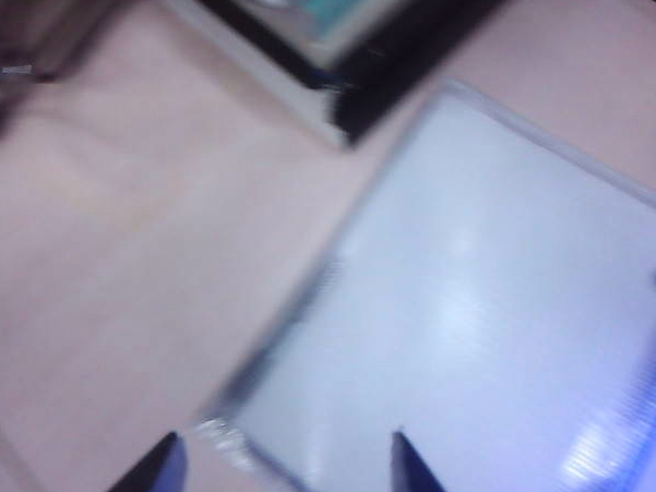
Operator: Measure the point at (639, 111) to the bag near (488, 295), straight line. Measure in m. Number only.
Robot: 0.193
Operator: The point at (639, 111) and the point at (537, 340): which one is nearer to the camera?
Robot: point at (537, 340)
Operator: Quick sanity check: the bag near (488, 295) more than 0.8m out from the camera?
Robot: nope
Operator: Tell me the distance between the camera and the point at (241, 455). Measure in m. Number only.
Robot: 0.318
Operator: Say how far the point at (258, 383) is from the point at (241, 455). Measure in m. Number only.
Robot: 0.045
